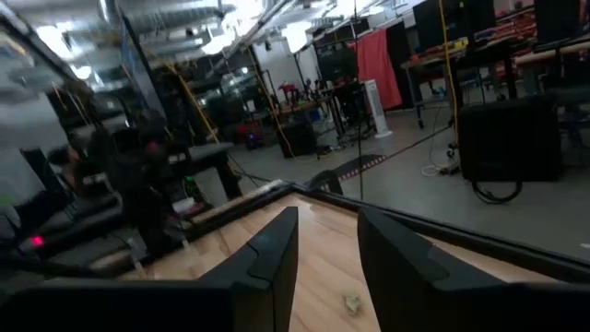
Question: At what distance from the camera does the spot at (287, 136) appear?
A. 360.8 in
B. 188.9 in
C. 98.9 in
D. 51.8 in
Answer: B

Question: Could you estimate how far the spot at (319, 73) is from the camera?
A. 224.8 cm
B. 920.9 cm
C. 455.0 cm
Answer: C

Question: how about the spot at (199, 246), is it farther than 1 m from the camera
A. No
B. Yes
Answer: A

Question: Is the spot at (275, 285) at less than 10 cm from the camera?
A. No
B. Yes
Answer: B

